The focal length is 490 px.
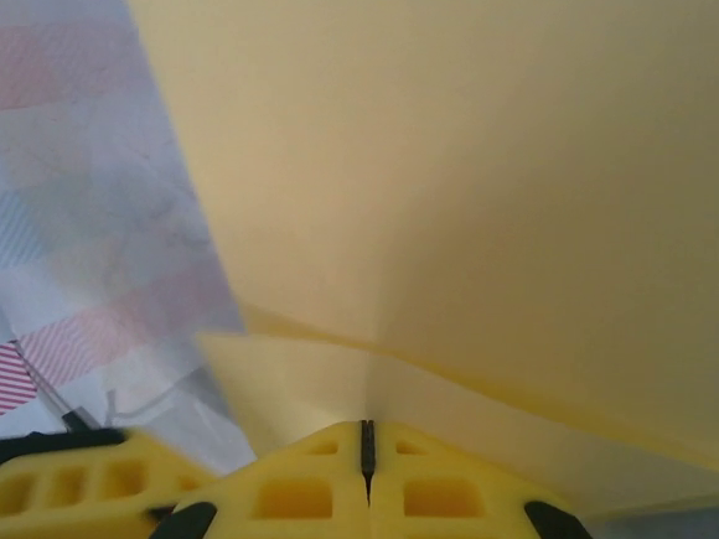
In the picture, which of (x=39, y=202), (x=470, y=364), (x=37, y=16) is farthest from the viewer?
(x=39, y=202)

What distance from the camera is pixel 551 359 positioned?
0.069 m

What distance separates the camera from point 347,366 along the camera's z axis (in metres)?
0.099

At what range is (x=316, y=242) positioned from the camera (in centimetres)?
9.4

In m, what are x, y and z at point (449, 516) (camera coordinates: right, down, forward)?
(0.013, 0.036, 0.071)

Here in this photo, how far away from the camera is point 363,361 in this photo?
9.5cm

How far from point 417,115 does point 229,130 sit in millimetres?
46

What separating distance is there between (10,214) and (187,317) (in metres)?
0.219

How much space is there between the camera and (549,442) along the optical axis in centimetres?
7.2

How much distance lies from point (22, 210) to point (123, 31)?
203 millimetres

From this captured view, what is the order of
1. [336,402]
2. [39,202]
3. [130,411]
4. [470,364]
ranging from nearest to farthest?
[470,364]
[336,402]
[39,202]
[130,411]

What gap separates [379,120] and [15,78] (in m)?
0.185

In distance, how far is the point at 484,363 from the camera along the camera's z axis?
0.077 meters

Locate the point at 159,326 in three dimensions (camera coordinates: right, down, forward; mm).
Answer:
(-75, 21, 182)

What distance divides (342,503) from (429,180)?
0.046 meters

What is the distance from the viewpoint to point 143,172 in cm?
13.9

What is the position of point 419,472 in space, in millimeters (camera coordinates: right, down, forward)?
(9, 29, 70)

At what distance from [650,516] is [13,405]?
731mm

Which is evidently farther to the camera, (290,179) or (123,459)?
(123,459)

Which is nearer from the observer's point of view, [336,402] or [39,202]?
[336,402]

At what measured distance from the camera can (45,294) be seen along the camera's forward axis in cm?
31.9

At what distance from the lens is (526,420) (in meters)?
0.074
